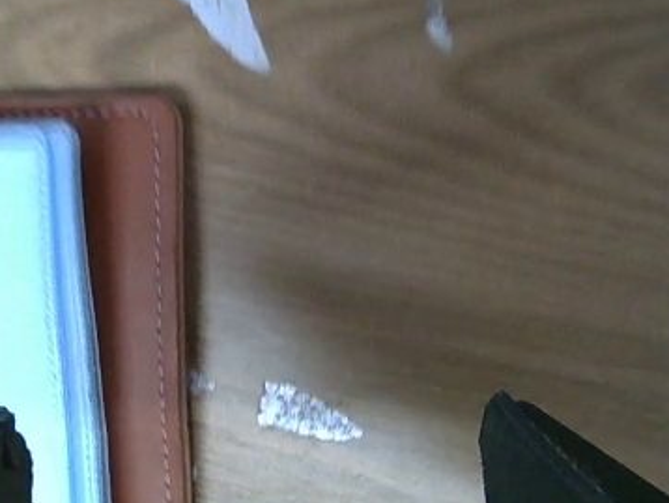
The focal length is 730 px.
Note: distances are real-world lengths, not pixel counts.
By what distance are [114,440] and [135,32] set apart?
0.248 feet

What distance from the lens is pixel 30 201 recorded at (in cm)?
12.3

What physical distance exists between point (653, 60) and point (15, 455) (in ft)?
0.334

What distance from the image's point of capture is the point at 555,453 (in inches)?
3.27

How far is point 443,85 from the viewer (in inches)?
4.45

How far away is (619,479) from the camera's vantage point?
0.076 m

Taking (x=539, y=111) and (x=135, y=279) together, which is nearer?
(x=539, y=111)

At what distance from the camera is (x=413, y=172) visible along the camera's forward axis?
0.383 ft

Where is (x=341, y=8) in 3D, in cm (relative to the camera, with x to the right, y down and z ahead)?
(0.1, -3.9, 11.4)

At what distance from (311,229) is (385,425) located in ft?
0.115

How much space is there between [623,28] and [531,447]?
59 mm

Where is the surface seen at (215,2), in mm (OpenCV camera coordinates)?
(-20, -42, 119)

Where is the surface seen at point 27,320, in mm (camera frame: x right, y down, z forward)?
(-56, 13, 129)

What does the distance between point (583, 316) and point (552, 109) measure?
0.103 ft

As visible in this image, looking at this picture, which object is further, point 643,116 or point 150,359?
point 150,359

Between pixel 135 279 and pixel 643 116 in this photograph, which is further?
pixel 135 279

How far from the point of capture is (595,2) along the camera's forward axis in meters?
0.106

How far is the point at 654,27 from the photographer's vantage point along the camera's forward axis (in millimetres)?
104

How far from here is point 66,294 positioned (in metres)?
0.125

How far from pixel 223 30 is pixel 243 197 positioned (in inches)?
1.12

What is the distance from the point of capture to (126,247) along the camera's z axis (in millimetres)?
131
